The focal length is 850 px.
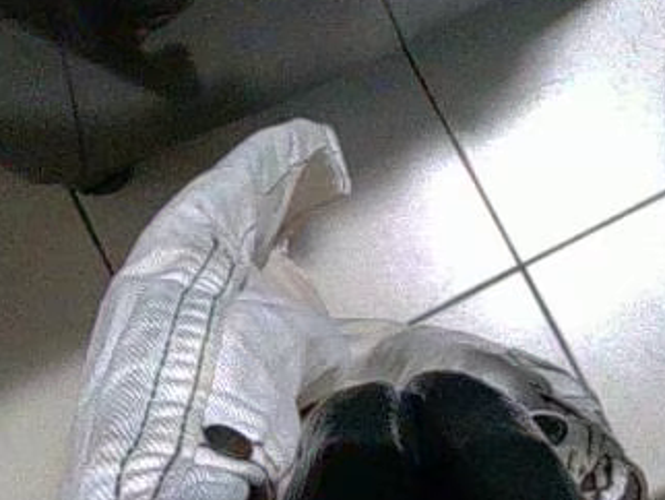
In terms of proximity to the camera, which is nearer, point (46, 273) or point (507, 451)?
point (507, 451)

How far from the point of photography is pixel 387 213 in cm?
64.0

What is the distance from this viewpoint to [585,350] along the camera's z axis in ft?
2.043

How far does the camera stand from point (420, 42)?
2.138 ft

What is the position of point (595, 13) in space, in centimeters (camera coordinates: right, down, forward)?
(20.1, -17.9, 65.0)

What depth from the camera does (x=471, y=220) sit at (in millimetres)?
638

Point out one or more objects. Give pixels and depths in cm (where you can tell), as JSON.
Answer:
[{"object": "white garment", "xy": [168, 455]}, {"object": "floor tiles", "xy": [653, 108], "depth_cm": 64.2}]

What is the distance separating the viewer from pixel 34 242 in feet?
2.111

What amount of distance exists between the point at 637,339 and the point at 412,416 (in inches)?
23.03

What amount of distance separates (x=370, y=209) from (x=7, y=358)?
0.301m

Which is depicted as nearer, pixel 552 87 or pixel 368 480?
pixel 368 480

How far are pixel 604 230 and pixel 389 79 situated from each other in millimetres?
200

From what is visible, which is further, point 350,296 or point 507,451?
point 350,296

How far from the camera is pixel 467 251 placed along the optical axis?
636 millimetres

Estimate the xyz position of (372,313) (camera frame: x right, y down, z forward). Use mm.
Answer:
(31, 49, 633)

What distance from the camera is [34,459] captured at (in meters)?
0.630

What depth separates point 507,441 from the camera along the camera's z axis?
0.072 metres
